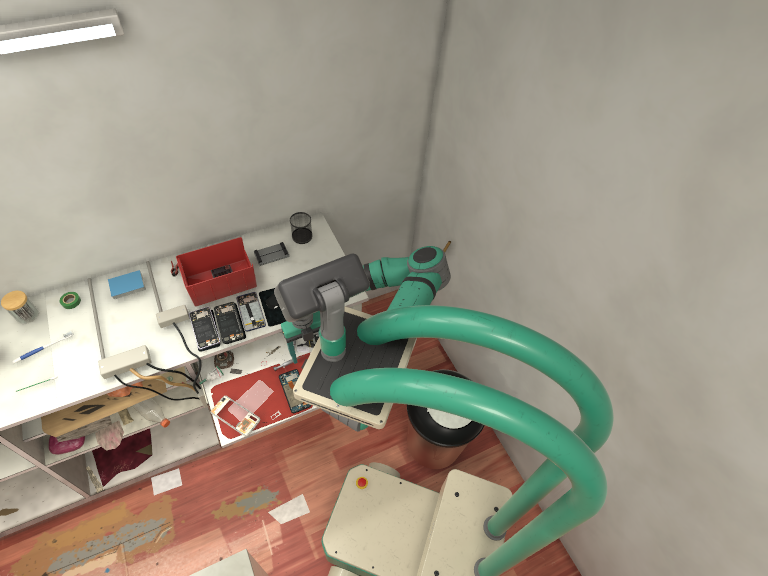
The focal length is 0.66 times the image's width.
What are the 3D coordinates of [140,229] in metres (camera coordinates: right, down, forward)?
(-0.855, -0.205, 1.810)

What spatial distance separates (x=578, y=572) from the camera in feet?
6.844

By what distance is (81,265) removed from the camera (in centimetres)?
181.6

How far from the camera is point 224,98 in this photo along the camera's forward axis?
1.578 meters

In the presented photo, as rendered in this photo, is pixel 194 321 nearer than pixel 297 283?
No

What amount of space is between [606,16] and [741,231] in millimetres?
545

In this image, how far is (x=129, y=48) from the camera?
1356 millimetres

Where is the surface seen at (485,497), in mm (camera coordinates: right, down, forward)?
(362, 746, 1836)

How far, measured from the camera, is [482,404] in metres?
0.802

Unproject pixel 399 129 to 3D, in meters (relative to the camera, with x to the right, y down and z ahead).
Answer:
(0.060, -0.611, 1.986)

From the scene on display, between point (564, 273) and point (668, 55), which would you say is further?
point (564, 273)

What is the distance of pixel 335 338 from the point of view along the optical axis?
94.3cm

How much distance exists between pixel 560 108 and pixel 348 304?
950mm

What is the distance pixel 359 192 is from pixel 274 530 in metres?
1.439

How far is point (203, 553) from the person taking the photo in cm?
205.4

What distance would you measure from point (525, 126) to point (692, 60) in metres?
0.546

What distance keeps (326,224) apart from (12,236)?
3.458ft

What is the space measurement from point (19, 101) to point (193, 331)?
821mm

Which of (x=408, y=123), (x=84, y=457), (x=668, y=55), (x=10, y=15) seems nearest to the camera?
(x=668, y=55)

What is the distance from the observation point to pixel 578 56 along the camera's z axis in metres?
1.242

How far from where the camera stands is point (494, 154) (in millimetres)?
1695

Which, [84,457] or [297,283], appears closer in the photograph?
[297,283]

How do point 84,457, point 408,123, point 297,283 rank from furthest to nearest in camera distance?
point 84,457
point 408,123
point 297,283
